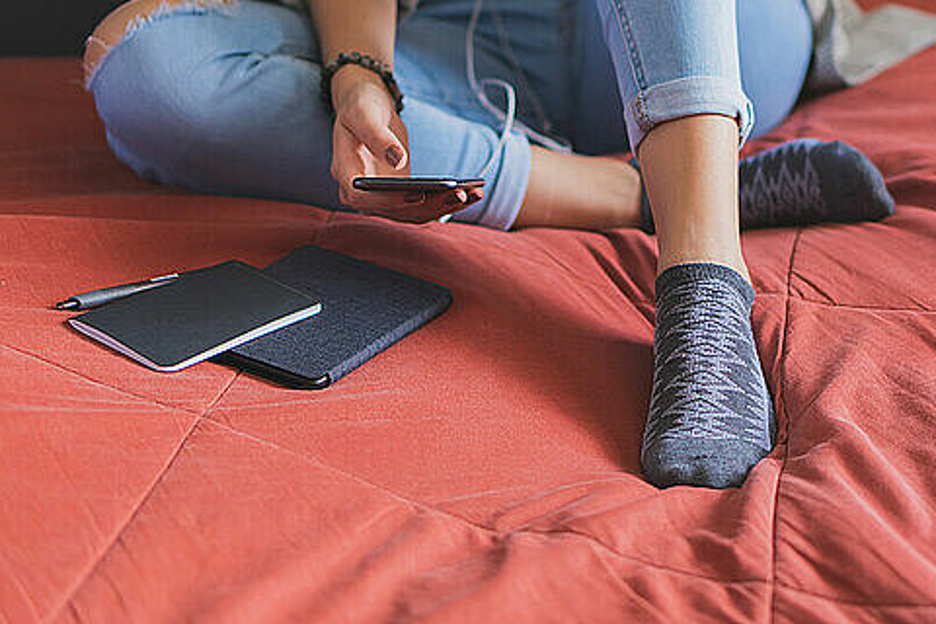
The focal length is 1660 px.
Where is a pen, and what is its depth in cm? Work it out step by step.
Pixel: (112, 293)
Edges: (55, 309), (180, 275)
Apparent size = sqrt((180 - 55)**2 + (309 - 275)**2) = 130 px
Actual size ~ 11.5 cm
Distance = focal length * actual size / apparent size = 1660 * 11.5 / 130 = 146.8 cm
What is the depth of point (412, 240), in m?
1.659
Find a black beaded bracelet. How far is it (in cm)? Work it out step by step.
Pixel: (365, 65)
Edges: (324, 69), (398, 86)
Apparent size = sqrt((398 - 324)**2 + (86 - 69)**2) = 76 px
Actual size ~ 7.8 cm
Distance = focal length * actual size / apparent size = 1660 * 7.8 / 76 = 170.4 cm
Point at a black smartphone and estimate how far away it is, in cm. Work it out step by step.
Pixel: (416, 184)
Edges: (351, 184), (484, 184)
Apparent size = 484 - 351 = 133 px
Actual size ~ 11.9 cm
Distance = focal length * actual size / apparent size = 1660 * 11.9 / 133 = 148.5 cm
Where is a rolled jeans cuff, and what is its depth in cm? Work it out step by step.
Pixel: (687, 106)
Edges: (624, 112), (747, 100)
Apparent size = sqrt((747 - 624)**2 + (112 - 100)**2) = 124 px
Actual size ~ 11.5 cm
Distance = focal length * actual size / apparent size = 1660 * 11.5 / 124 = 154.0 cm
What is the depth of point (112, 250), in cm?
160.4
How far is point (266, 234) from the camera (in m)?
1.659
